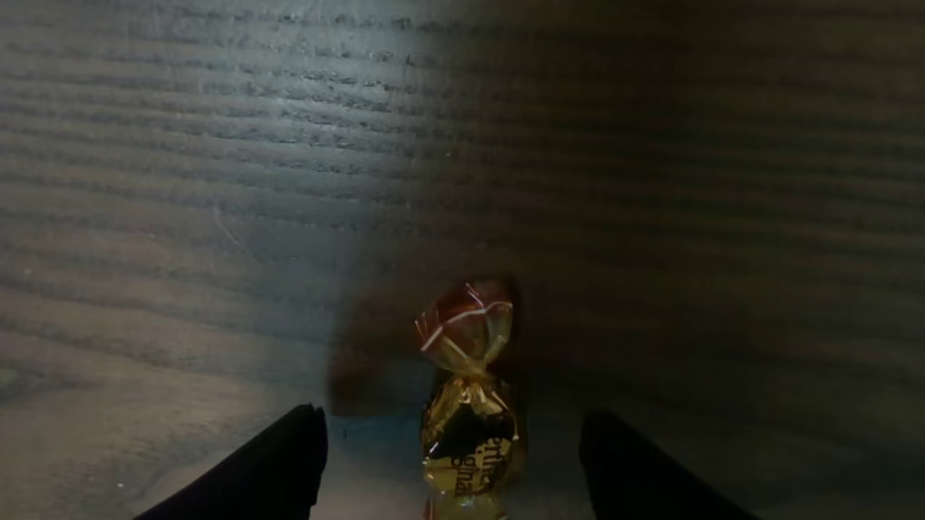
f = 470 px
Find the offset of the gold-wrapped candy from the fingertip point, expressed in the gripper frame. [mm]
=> right: 2 millimeters / up: 11 millimeters / back: 7 millimeters
